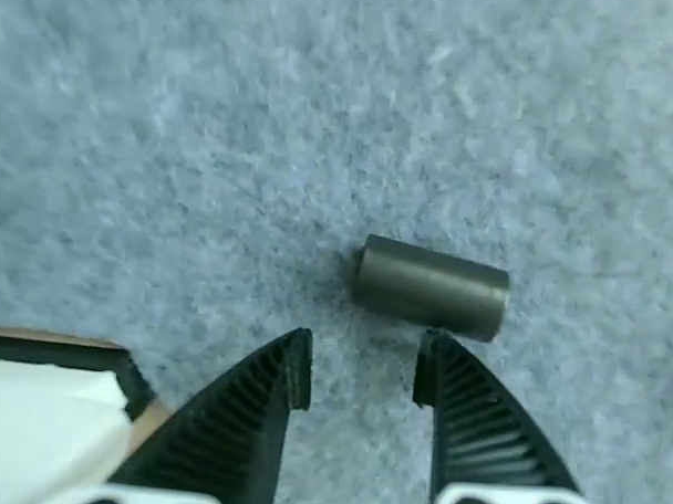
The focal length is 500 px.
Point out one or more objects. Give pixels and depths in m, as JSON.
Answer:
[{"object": "dark sleeve", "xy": [431, 287], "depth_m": 0.114}]

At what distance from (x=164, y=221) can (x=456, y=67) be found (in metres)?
0.084

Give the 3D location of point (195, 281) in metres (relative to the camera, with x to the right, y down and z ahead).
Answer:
(-0.037, 0.008, 0.133)

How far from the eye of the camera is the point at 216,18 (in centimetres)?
12.6

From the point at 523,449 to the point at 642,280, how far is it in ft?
0.205

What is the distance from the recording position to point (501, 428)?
0.293 ft

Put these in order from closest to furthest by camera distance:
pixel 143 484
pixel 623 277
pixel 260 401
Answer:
pixel 143 484, pixel 260 401, pixel 623 277

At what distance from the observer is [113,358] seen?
13.5cm

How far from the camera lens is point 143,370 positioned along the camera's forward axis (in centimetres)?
13.6

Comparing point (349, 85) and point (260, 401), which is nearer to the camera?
point (260, 401)

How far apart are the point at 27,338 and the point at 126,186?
1.98 inches

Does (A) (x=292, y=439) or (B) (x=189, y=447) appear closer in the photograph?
(B) (x=189, y=447)

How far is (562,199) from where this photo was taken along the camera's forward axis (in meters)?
0.122

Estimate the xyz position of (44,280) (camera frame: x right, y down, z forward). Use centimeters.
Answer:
(-7.8, 0.8, 13.7)

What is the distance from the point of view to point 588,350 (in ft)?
0.407

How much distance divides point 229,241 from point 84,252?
1.54 inches

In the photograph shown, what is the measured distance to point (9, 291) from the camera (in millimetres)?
138

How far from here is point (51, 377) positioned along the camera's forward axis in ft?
0.441
